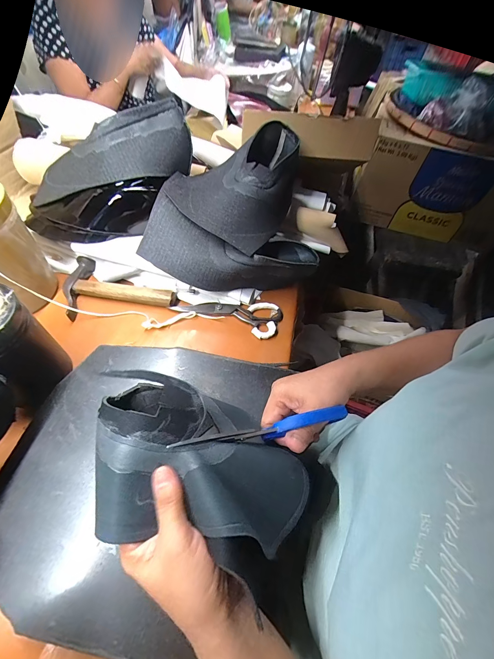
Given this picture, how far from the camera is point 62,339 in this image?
0.441m

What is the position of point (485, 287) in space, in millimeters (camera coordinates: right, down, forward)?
(749, -132, 899)

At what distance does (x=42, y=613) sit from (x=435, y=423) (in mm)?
391

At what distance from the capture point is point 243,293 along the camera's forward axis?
19.63 inches

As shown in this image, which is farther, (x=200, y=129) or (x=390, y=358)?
(x=200, y=129)

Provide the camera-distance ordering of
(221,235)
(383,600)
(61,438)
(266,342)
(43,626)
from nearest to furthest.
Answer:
(383,600)
(43,626)
(61,438)
(221,235)
(266,342)

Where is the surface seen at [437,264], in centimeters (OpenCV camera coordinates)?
(62.9, -21.4, 94.6)

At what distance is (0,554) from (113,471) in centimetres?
18.3

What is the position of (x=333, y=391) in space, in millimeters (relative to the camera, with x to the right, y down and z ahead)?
(91, 65, 301)

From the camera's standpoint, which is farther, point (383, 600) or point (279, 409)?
point (279, 409)

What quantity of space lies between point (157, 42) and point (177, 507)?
45.72 inches

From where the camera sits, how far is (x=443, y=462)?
220 millimetres

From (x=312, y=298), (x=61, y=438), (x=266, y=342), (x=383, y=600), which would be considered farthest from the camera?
(x=312, y=298)

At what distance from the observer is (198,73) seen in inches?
33.08

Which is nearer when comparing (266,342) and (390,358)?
(390,358)

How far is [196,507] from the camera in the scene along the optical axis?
0.748 ft

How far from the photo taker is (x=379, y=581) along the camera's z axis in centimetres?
21.0

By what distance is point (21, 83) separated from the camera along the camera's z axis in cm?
87.9

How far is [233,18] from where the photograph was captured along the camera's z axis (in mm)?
1197

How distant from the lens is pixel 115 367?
15.95 inches

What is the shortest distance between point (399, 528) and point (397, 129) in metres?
0.964

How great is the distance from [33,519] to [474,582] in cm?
38.7

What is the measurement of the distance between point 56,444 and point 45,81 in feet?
3.564
